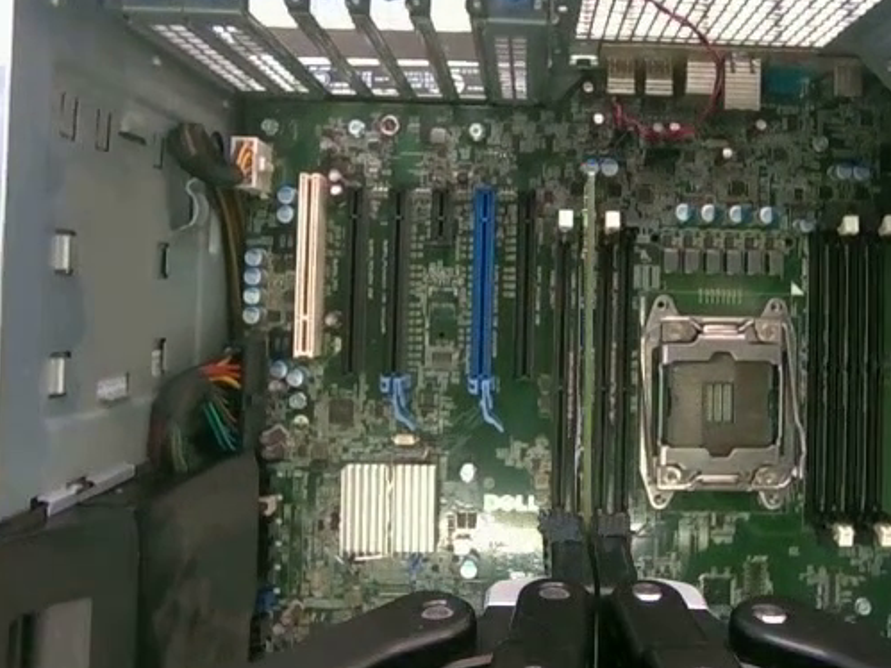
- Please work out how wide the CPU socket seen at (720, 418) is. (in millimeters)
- 77 millimeters
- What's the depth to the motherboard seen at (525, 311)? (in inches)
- 13.2 inches
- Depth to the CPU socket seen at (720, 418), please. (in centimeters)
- 34.1 centimeters
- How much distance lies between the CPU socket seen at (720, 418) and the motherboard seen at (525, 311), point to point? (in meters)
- 0.108 meters
